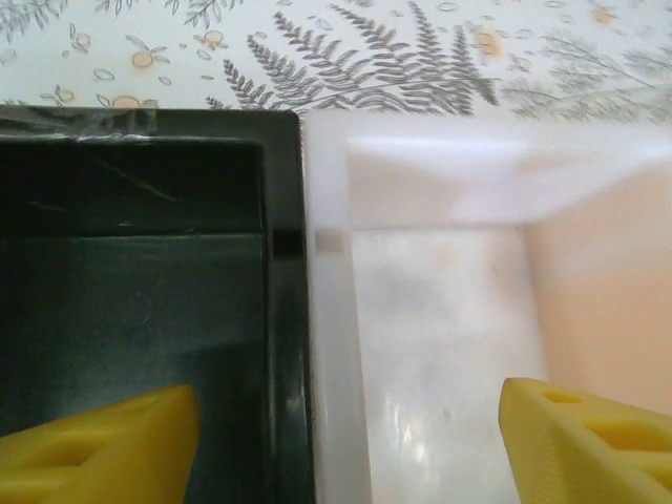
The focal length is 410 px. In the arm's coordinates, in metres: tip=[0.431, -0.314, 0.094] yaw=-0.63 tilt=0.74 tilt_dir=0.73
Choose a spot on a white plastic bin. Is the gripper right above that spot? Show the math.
White plastic bin: pixel (484, 252)
Spot straight below the gripper: (347, 402)
Offset right in the picture ≈ 0.078 m
Offset up in the picture ≈ 0.058 m
Picture right, in the arm's axes = (cos(yaw), sin(yaw)) = (cos(-0.63), sin(-0.63)) = (0.808, -0.589)
Picture up, in the arm's axes = (-sin(yaw), cos(yaw)) = (0.589, 0.808)
Move = offset right × picture right + offset up × picture up = 0.078 × (0.808, -0.589) + 0.058 × (0.589, 0.808) = (0.097, 0.001) m
New position = tip + move = (0.431, -0.314) + (0.097, 0.001) = (0.528, -0.313) m
Length of the move = √(0.097² + 0.001²) = 0.097 m
Lined up (within 0.02 m)? 0.097 ≥ 0.02, so no
